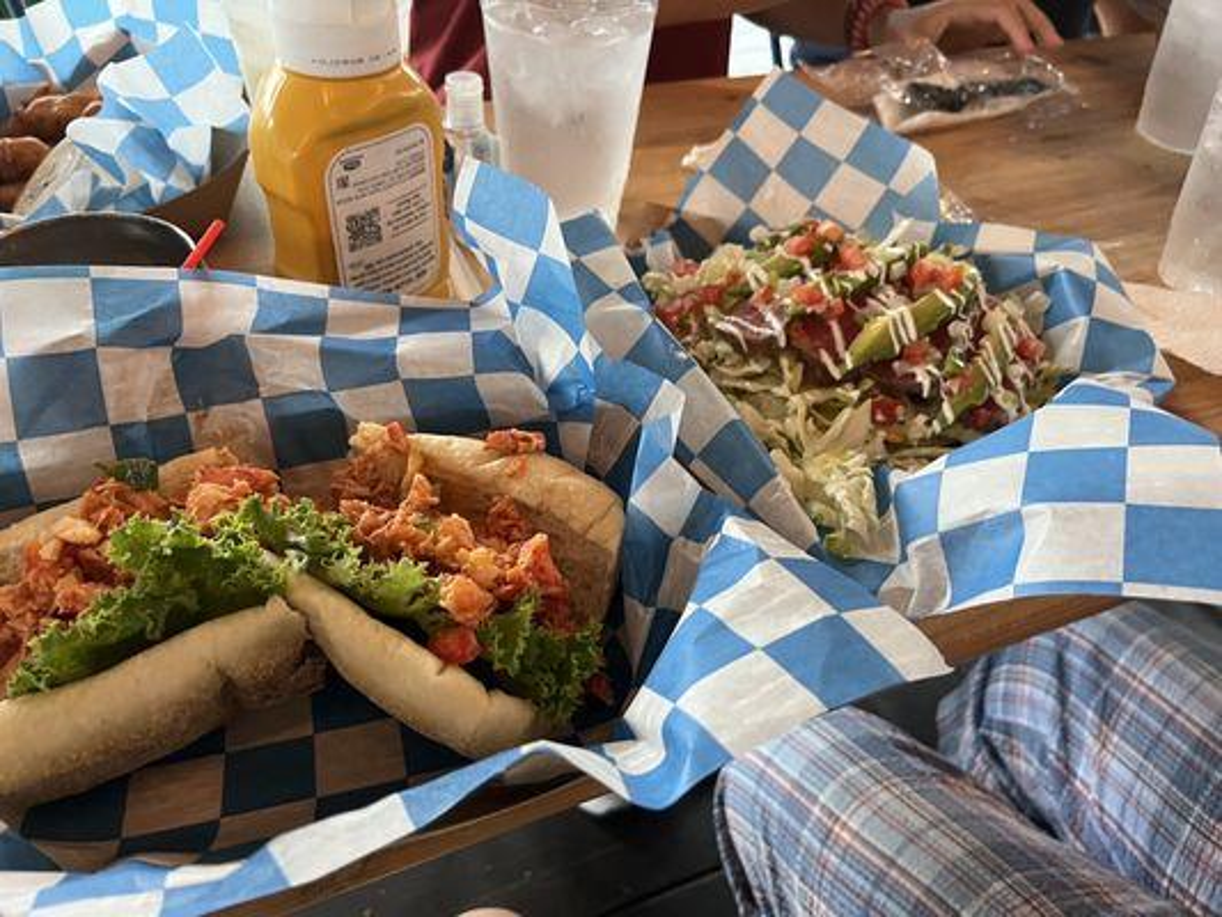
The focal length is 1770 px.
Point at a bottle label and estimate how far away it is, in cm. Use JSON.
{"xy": [386, 214], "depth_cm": 76.2}
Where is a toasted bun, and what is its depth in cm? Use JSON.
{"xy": [413, 663], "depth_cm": 64.9}
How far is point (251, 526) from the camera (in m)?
0.659
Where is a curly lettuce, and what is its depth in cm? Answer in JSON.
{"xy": [418, 604], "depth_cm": 65.7}
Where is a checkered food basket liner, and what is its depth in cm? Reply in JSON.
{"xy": [993, 487], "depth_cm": 70.0}
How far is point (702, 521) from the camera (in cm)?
68.1
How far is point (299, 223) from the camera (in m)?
0.758
